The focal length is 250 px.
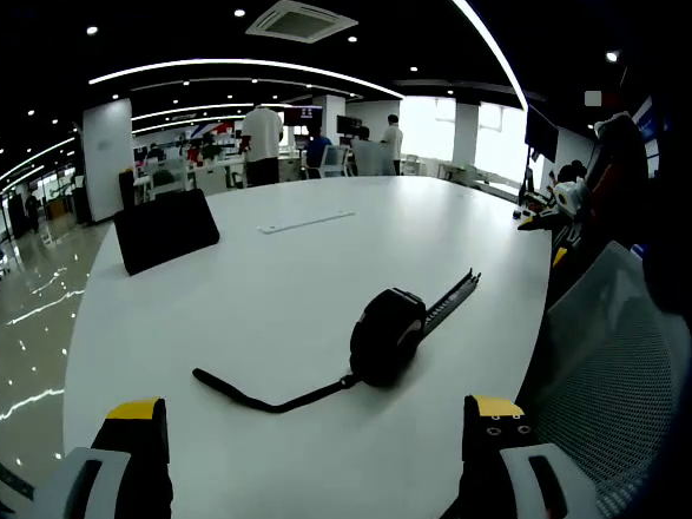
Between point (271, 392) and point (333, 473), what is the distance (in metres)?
0.102

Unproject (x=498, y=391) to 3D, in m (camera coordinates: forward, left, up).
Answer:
(0.219, -0.179, -0.145)

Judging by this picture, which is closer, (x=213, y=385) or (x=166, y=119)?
(x=213, y=385)

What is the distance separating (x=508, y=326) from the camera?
0.322m

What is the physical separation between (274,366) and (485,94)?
6.377 meters

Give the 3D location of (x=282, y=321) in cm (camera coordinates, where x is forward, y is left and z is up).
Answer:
(30.9, 8.2, -8.0)

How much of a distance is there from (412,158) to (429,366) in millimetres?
6240

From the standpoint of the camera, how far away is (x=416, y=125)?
5.659 m

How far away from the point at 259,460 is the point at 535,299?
52.4 centimetres

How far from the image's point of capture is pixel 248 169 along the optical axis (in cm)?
303.1

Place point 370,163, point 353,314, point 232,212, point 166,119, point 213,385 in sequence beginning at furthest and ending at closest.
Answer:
point 166,119 > point 370,163 > point 232,212 > point 353,314 > point 213,385

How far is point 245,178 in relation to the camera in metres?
3.289

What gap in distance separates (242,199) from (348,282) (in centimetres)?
66.1

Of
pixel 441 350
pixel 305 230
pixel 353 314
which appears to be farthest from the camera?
pixel 305 230

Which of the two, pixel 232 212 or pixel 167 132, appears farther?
pixel 167 132

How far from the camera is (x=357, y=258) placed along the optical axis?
1.584 feet

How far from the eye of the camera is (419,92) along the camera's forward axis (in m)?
5.258

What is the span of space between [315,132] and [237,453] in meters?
4.197

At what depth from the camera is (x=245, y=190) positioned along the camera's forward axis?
1.024 meters

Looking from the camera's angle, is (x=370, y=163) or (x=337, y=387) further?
(x=370, y=163)

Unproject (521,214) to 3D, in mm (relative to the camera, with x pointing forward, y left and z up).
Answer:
(1162, -1009, 276)

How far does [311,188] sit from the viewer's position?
42.68 inches

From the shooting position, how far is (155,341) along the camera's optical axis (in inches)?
9.52
